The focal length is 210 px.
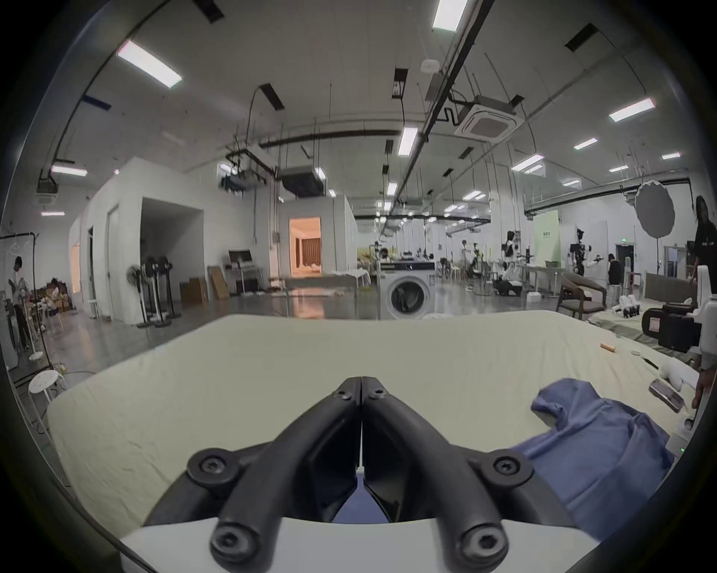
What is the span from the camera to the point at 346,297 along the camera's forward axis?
516.7cm

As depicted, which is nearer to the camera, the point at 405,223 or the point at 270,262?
the point at 270,262

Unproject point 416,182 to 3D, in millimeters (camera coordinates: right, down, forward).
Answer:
(2634, -4799, 8743)

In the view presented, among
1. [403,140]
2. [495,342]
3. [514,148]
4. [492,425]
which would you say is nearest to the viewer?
[492,425]

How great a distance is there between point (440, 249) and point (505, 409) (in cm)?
844.4

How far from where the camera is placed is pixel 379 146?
6.929m

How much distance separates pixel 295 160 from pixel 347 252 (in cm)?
441.9

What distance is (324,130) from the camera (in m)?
5.447

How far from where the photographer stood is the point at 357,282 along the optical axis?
81.82 inches

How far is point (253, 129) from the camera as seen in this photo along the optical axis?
16.086 ft

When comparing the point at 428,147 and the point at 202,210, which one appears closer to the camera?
the point at 202,210

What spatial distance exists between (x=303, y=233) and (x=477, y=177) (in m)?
7.320

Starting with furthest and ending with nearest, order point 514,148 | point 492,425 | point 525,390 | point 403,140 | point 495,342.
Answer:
point 514,148 > point 403,140 > point 495,342 > point 525,390 > point 492,425

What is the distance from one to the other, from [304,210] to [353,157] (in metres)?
3.531

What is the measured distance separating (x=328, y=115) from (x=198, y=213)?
15.102 ft

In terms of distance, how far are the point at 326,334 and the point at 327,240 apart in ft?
21.302

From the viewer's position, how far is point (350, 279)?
6.779 ft

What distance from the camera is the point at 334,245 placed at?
7058 millimetres

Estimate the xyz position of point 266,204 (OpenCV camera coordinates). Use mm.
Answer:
(-3029, -2705, 6190)

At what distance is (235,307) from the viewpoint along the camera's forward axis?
396.1cm

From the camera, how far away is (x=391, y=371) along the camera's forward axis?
0.556 metres

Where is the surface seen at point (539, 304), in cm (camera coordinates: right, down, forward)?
(364.3, 36.7, 326.6)

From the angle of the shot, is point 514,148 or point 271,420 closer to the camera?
point 271,420
